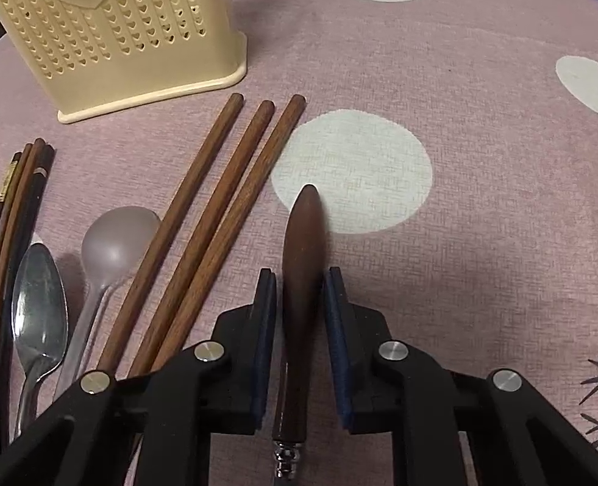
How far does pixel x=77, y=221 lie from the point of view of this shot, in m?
0.163 meters, roughly.

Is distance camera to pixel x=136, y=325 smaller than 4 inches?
no

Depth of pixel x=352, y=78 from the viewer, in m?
Depth: 0.190 meters.

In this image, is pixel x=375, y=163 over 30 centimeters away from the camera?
no

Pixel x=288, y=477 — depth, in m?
I'd say 0.102 meters.

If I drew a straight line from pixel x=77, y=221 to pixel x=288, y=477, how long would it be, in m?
0.147 meters

